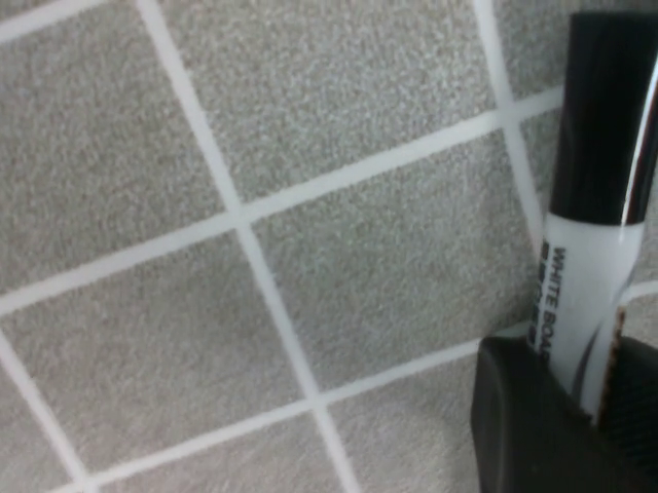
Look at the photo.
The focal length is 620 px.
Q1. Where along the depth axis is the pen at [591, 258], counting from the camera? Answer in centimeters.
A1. Its depth is about 9.3 centimeters.

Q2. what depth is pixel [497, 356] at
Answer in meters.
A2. Roughly 0.103 meters from the viewpoint.

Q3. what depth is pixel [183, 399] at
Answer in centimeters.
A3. Somewhere near 11.9 centimeters.

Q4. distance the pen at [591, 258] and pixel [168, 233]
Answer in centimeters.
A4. 6.9 centimeters or so.

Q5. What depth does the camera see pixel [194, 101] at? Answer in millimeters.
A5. The depth is 101 millimeters.

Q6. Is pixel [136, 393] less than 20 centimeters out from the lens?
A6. Yes.

